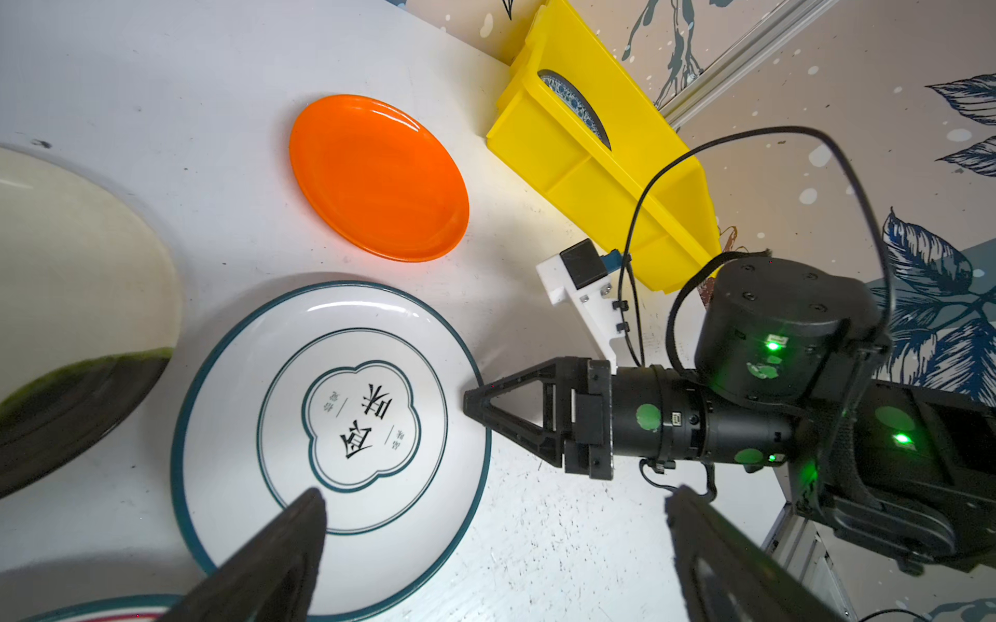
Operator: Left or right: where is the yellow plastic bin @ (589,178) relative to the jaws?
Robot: Easy: right.
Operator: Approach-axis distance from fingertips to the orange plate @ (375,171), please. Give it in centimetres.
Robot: Something like 26 cm.
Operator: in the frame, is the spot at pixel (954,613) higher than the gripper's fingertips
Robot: No.
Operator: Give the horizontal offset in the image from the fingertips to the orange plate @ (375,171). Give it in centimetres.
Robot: About 10 cm to the left, I think.
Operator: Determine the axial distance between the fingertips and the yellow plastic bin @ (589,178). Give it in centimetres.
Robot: Approximately 37 cm.
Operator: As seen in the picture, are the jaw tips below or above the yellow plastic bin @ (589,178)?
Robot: In the picture, the jaw tips are below the yellow plastic bin @ (589,178).
